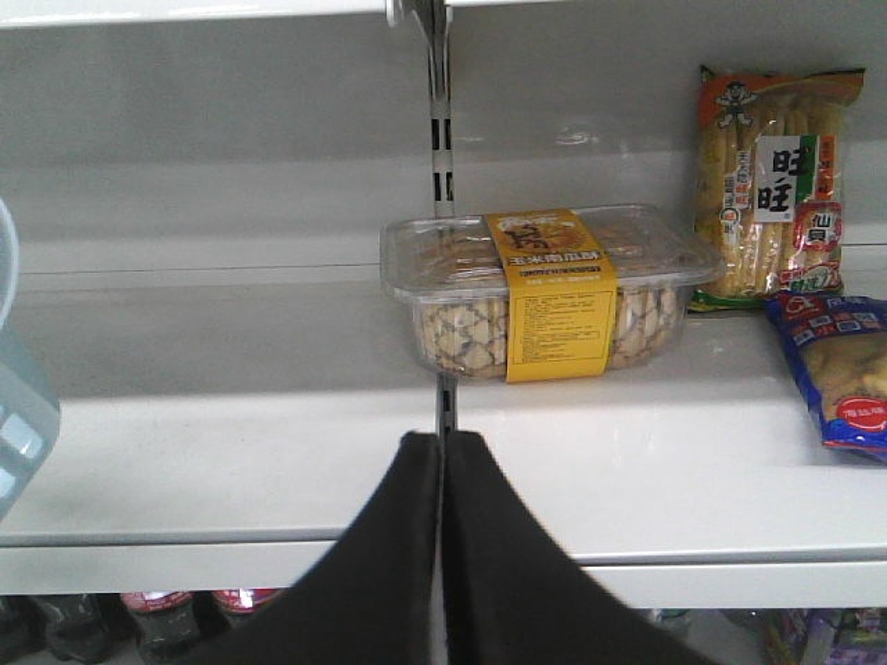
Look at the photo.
how far is the hand from the blue packet at (x=839, y=366) at the finger tips
In cm, please. Round it. Answer in JSON.
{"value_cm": 42}
